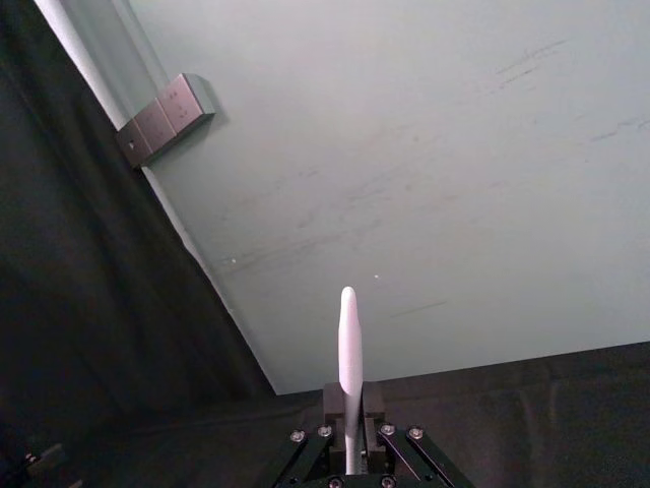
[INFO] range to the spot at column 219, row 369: 38.9 in
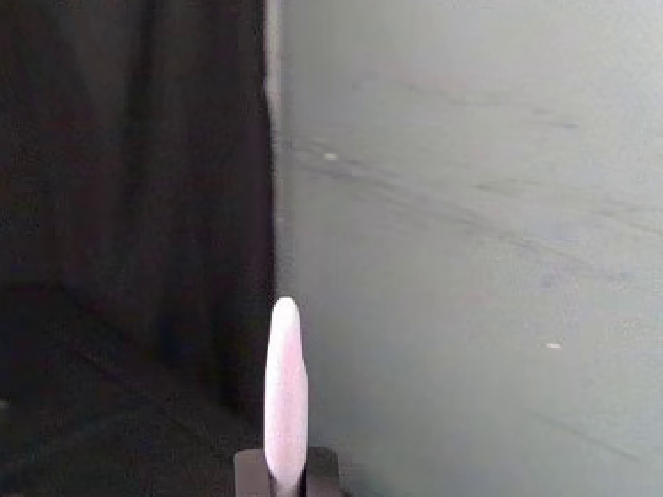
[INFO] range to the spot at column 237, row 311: 41.2 in
